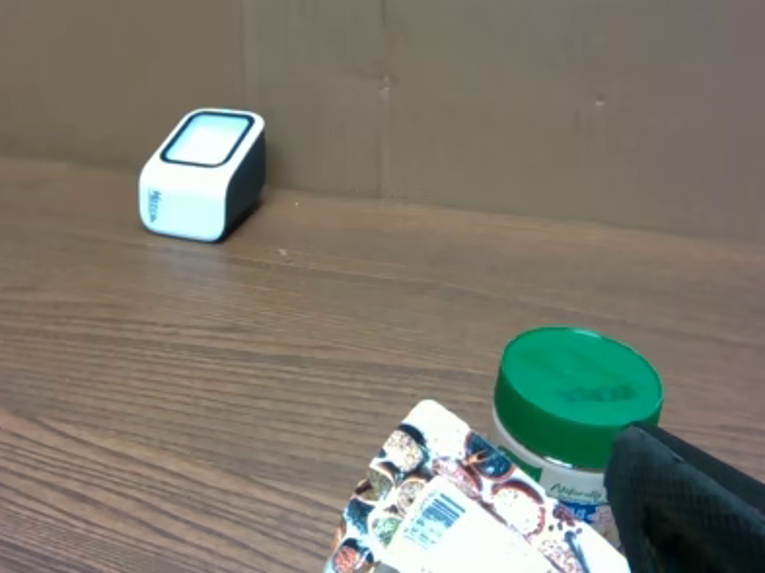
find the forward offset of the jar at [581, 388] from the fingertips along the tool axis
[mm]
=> 138 mm in the pointing direction.
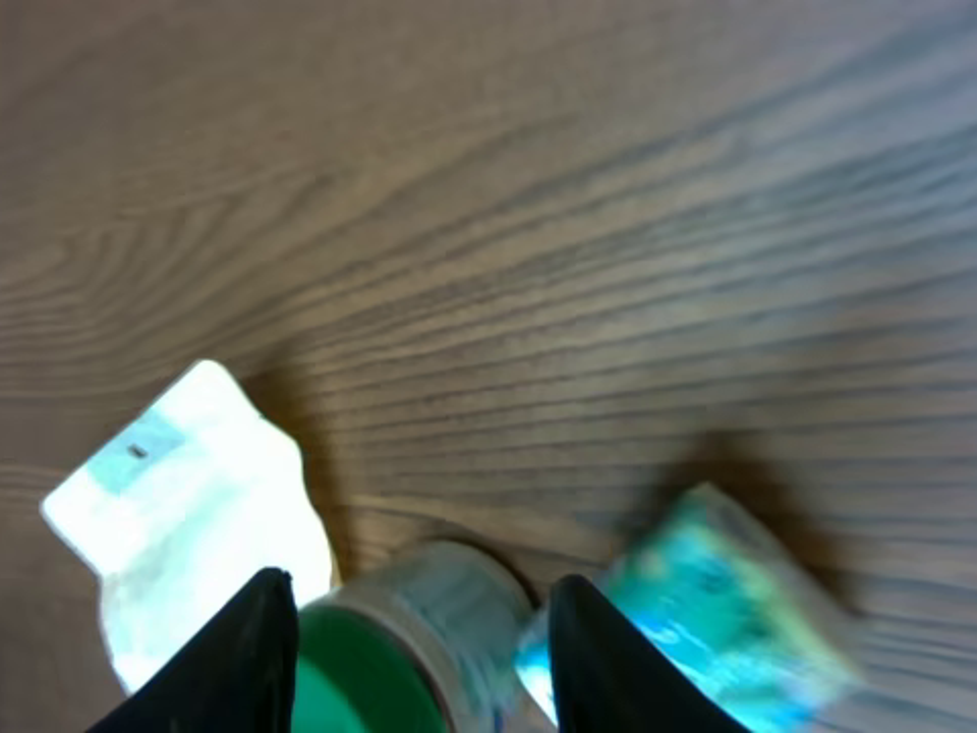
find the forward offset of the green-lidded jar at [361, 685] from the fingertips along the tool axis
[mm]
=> 34 mm in the pointing direction.
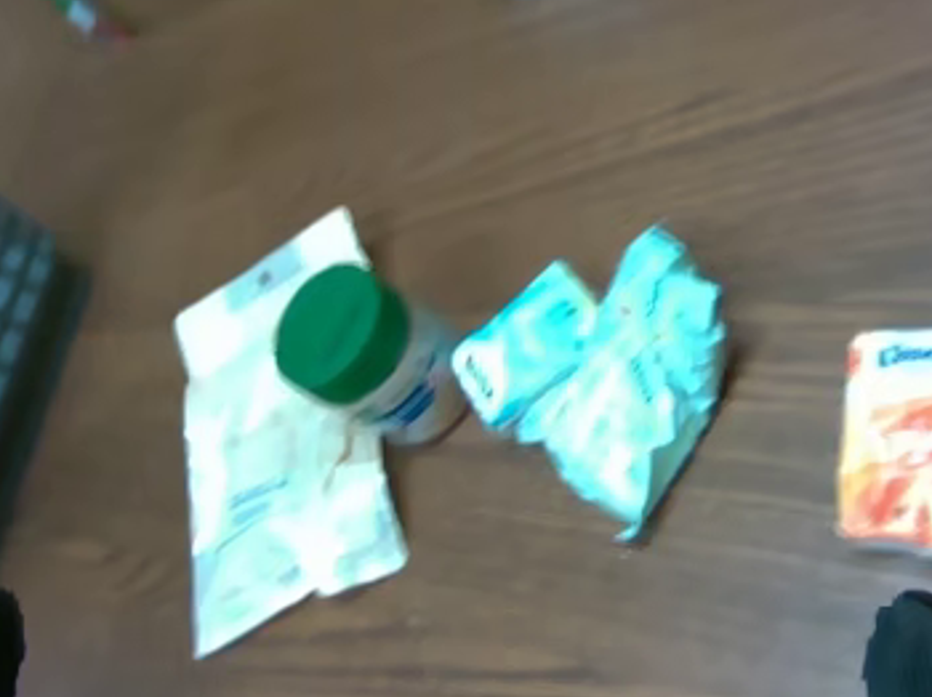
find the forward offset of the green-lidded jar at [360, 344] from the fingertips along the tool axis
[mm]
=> 276 mm in the pointing direction.
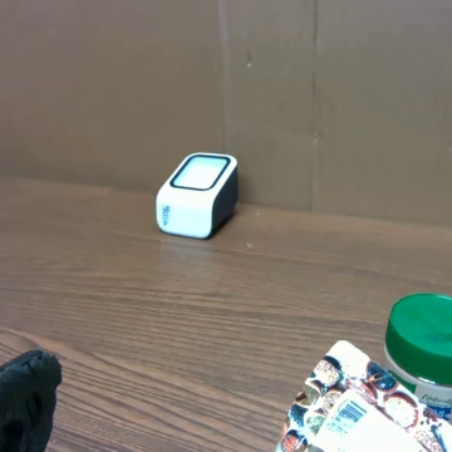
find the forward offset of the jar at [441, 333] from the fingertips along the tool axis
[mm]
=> 138 mm in the pointing direction.
